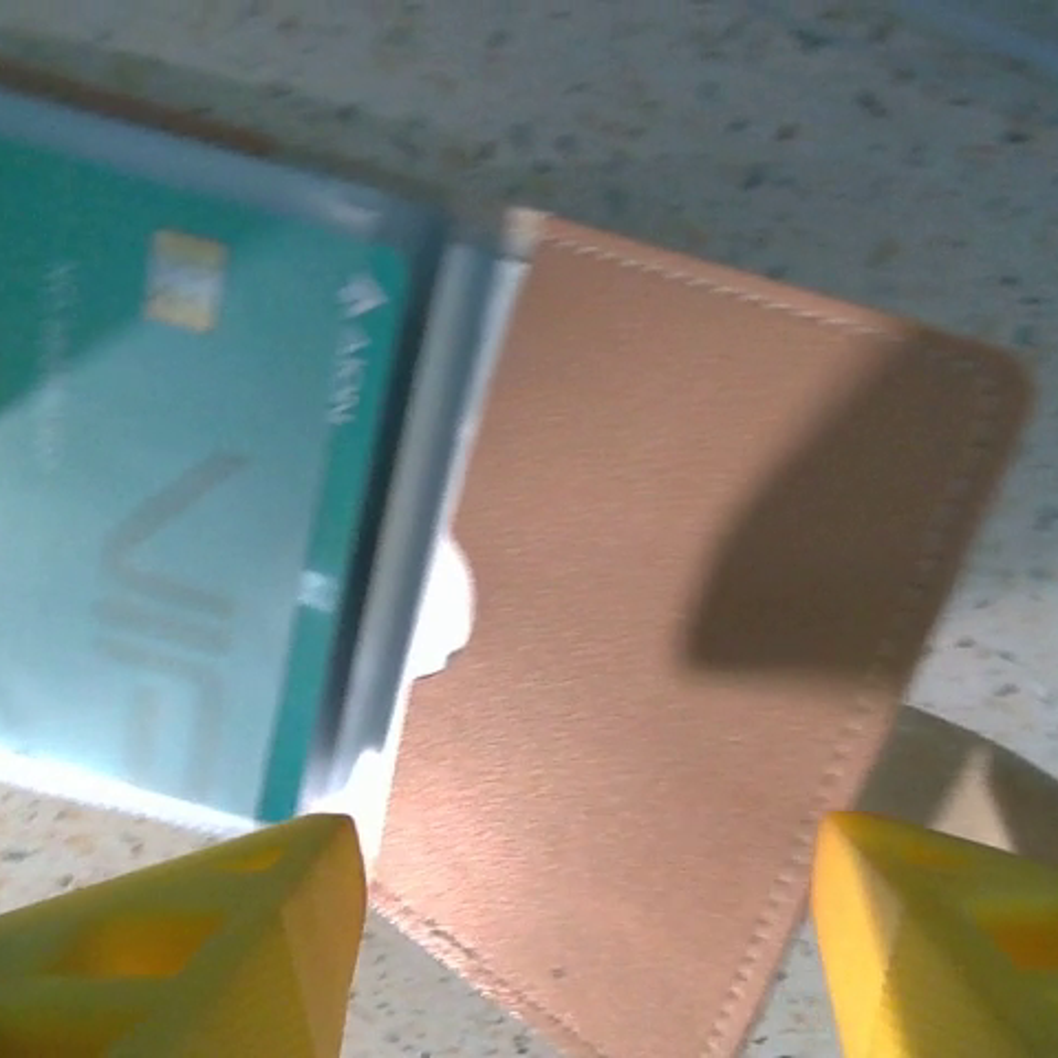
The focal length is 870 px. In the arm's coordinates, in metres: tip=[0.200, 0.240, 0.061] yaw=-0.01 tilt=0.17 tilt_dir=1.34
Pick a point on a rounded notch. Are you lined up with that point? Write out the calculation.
Rounded notch: pixel (444, 629)
Going straight down, the gripper lands at: (578, 727)
Offset right in the image ≈ -0.018 m
Offset up in the image ≈ 0.012 m
Image right, in the arm's axes = (cos(yaw), sin(yaw)) = (cos(-0.01), sin(-0.01)) = (1.000, -0.010)
Image up, in the arm's axes = (-sin(yaw), cos(yaw)) = (0.010, 1.000)
Move = offset right × image right + offset up × image up = -0.018 × (1.000, -0.010) + 0.012 × (0.010, 1.000) = (-0.018, 0.012) m
Target = tip + move = (0.200, 0.240) + (-0.018, 0.012) = (0.182, 0.252) m
Length of the move = √((-0.018)² + 0.012²) = 0.022 m
Lined up (within 0.02 m)? 0.022 ≥ 0.02, so no
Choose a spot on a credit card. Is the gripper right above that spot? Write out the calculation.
Credit card: pixel (131, 508)
Going straight down, the gripper lands at: (578, 727)
Offset right in the image ≈ -0.059 m
Offset up in the image ≈ 0.031 m
Image right, in the arm's axes = (cos(yaw), sin(yaw)) = (cos(-0.01), sin(-0.01)) = (1.000, -0.010)
Image up, in the arm's axes = (-sin(yaw), cos(yaw)) = (0.010, 1.000)
Move = offset right × image right + offset up × image up = -0.059 × (1.000, -0.010) + 0.031 × (0.010, 1.000) = (-0.059, 0.032) m
Target = tip + move = (0.200, 0.240) + (-0.059, 0.032) = (0.141, 0.272) m
Length of the move = √((-0.059)² + 0.032²) = 0.067 m
Lined up (within 0.02 m)? 0.067 ≥ 0.02, so no
